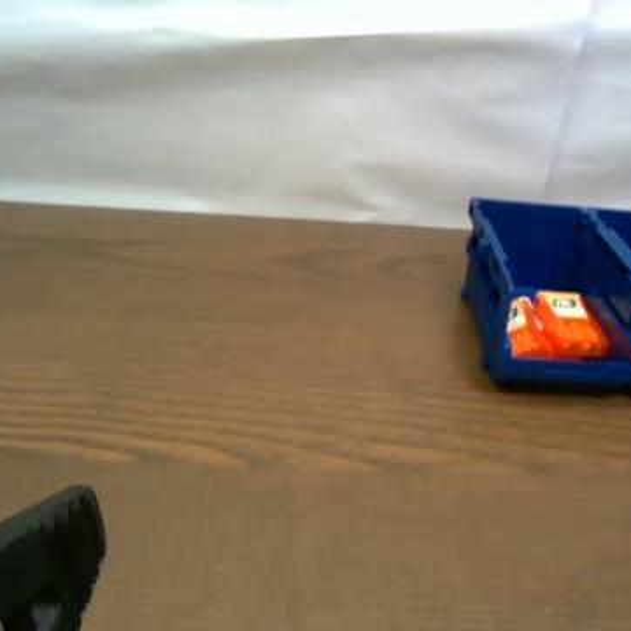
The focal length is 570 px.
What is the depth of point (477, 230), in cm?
43.4
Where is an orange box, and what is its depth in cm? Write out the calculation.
Pixel: (574, 333)
Opposite edges: (543, 334), (591, 317)
Size in pixels = sqrt((591 - 543)^2 + (334 - 317)^2) = 51 px
True size: about 3.6 cm
Depth = focal length * true size / size in pixels = 570 * 3.6 / 51 = 40.2 cm
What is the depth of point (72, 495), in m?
0.09
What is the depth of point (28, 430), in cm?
32.7
